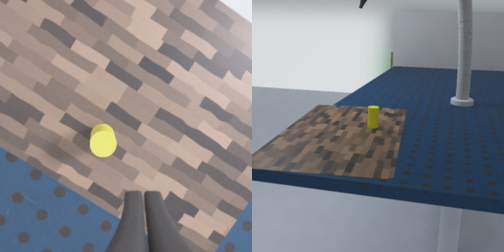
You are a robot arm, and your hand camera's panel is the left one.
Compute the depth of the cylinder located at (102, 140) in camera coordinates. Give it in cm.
40.6 cm
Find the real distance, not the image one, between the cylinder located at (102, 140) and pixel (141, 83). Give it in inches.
4.3 in
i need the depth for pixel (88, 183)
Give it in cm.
47.7 cm
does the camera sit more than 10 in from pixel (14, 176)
yes
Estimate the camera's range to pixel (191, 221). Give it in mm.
500 mm
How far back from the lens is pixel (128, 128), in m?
0.470 m
